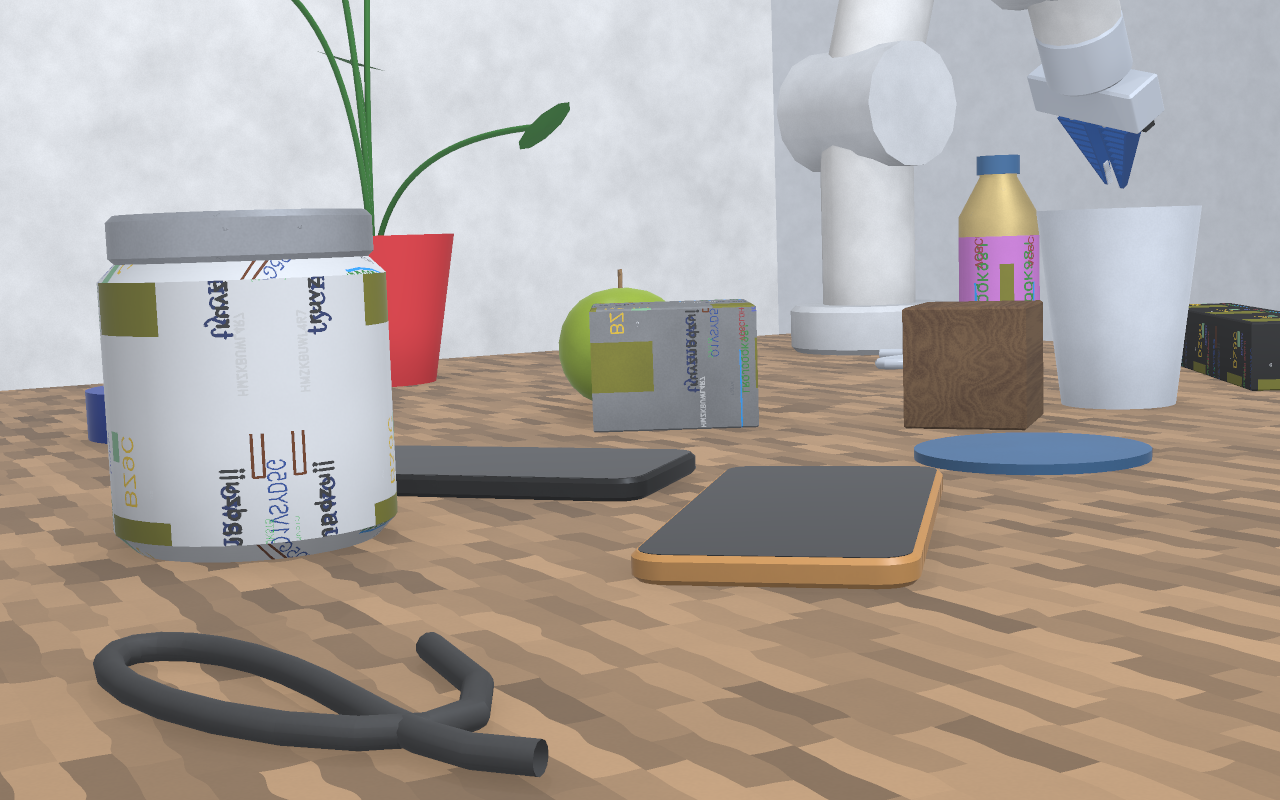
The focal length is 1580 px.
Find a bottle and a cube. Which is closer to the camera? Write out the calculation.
Bottle: at (998, 236), depth ~ 109.1 cm
Cube: at (973, 365), depth ~ 70.7 cm
Comparison: 70.7 < 109.1
Closer to the camera: cube
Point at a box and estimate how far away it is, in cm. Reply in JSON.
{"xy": [1234, 344], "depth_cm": 85.6}
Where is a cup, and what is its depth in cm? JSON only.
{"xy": [1119, 301], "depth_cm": 75.6}
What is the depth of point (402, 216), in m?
1.355
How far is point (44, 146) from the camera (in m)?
1.208
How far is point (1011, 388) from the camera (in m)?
0.702
